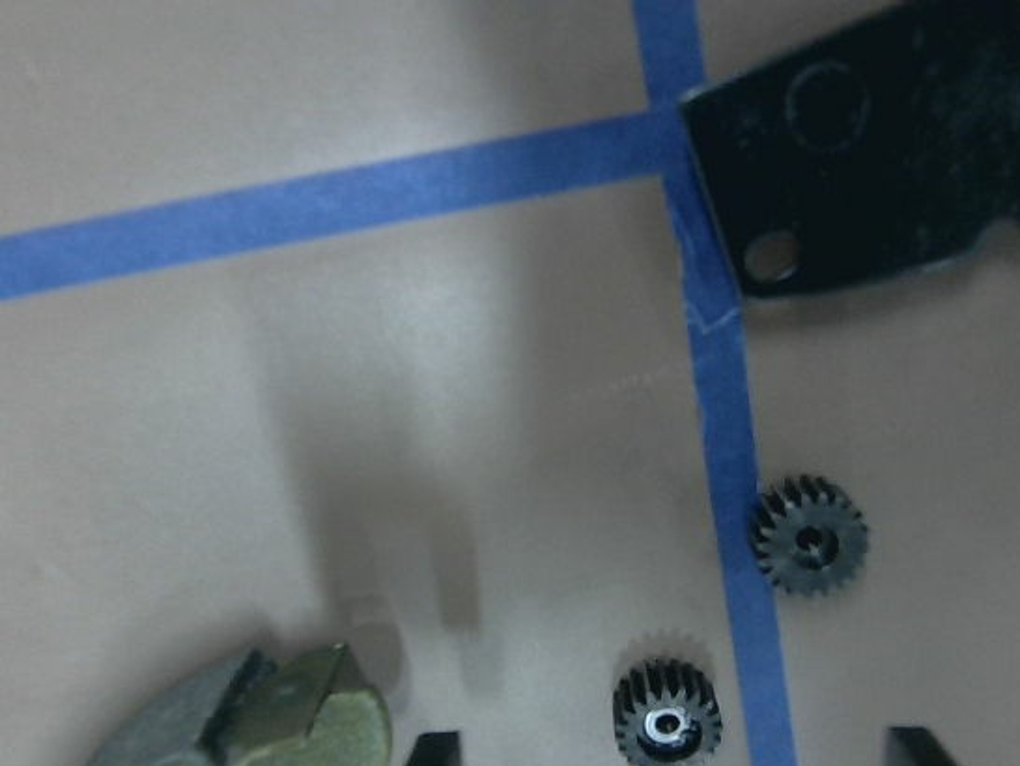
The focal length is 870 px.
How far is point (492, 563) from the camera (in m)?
0.170
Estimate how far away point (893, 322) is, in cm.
15.9
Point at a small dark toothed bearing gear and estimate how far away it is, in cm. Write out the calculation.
Location: (665, 705)
Opposite edges: (615, 717), (720, 717)
Apparent span = 720 - 615 = 105 px
True span: about 2.1 cm
Distance = focal length * true span / apparent span = 870 * 2.1 / 105 = 17.4 cm
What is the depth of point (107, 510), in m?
0.160
